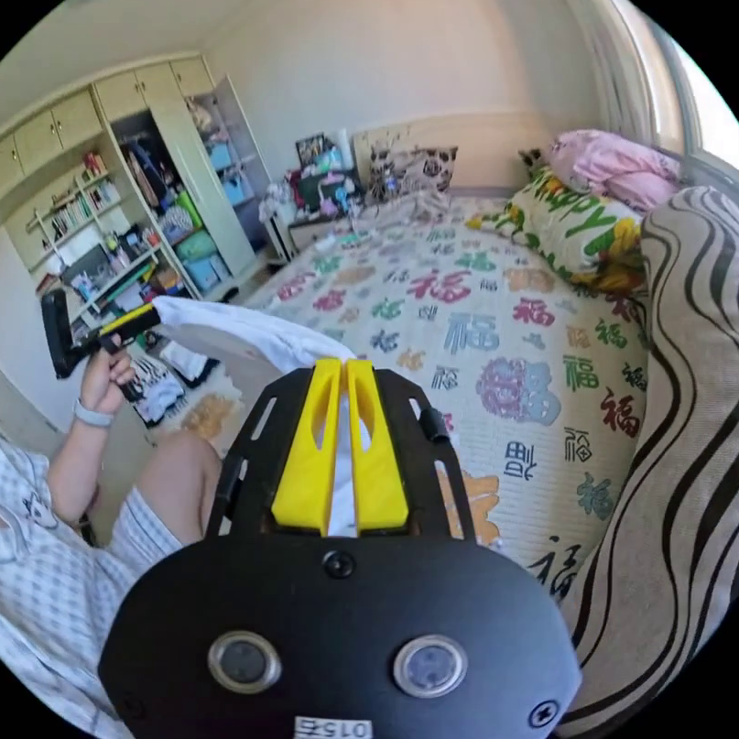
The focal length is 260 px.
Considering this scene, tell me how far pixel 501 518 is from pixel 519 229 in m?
1.12

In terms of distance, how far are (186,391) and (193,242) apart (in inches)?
81.67

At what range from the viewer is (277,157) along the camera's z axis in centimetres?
189.2

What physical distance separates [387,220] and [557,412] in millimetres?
1340

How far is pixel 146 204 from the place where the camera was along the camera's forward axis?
1372 millimetres

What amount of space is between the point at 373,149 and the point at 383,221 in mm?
743

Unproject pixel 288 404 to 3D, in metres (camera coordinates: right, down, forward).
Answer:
(-0.029, 0.013, 0.090)

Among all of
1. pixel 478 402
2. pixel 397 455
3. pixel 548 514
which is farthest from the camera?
pixel 478 402

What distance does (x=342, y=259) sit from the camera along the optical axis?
1143 millimetres

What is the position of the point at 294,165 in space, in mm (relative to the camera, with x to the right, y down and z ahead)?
(-668, -1948, 1925)

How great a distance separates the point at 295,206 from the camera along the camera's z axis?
1938 mm

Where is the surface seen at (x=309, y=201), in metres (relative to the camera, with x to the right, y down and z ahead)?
(-0.469, -1.387, 1.812)

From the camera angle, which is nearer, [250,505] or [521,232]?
[250,505]

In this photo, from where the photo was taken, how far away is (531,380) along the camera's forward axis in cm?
49.7

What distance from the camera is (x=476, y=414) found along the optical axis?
47.7 centimetres

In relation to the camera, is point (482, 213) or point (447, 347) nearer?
point (447, 347)

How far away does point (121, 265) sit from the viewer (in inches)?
56.30

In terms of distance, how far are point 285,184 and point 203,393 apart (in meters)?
1.98

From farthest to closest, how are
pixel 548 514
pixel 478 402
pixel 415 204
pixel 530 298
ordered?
pixel 415 204 > pixel 530 298 > pixel 478 402 > pixel 548 514

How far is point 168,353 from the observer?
773 millimetres

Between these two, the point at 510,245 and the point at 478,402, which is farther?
the point at 510,245

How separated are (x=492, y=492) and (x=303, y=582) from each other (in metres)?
0.43

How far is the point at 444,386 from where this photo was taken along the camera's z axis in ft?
1.76
